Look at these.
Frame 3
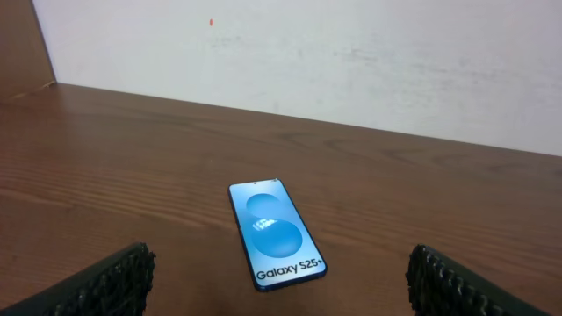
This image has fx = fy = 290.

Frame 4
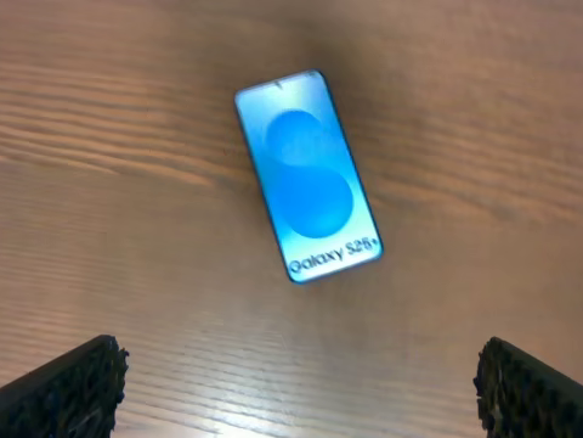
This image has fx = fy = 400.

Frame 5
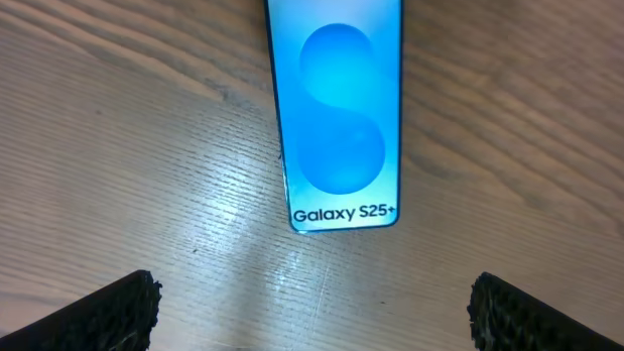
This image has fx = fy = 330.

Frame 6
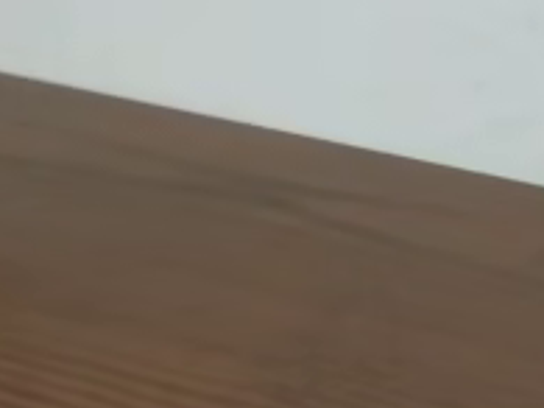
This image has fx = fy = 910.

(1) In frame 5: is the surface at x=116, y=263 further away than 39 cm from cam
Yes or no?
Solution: no
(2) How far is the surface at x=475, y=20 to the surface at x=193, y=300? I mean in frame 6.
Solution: around 26.1 cm
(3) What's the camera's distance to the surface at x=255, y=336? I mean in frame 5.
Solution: around 26.9 cm
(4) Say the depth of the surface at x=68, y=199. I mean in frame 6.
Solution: around 54.9 cm
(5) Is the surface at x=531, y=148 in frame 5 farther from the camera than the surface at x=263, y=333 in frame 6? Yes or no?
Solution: no
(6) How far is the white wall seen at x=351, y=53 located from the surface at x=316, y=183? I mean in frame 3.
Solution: around 27.2 cm
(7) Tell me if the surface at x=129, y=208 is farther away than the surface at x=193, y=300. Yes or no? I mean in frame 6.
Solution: yes
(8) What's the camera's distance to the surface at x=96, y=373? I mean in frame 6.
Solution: around 40.0 cm
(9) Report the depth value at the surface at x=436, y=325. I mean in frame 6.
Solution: around 44.2 cm
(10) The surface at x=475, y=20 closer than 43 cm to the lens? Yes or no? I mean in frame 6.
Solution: no
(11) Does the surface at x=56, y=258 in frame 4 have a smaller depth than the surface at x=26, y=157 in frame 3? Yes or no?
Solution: yes
